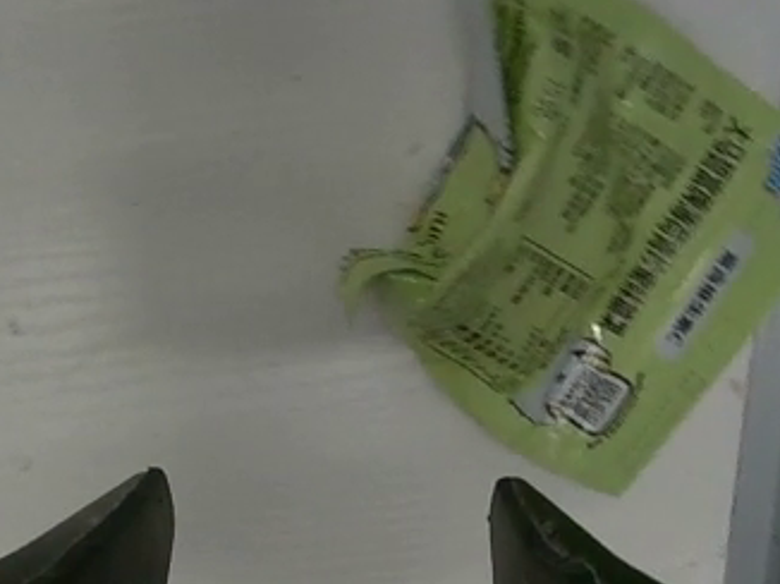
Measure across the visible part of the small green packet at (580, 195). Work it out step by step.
Actual size ≈ 8.5 cm
Edges: (438, 386), (693, 45)
Size in the image = √((693 - 438)² + (386 - 45)²) = 426 px
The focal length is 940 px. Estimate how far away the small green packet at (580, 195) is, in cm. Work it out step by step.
Distance = focal length · actual size / size in the image = 940 · 8.5 / 426 = 18.8 cm
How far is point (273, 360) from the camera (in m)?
0.201
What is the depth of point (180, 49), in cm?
17.2
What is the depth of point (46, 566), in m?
0.102
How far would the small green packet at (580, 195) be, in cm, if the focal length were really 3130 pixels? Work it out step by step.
Distance = focal length · actual size / size in the image = 3130 · 8.5 / 426 = 62.5 cm
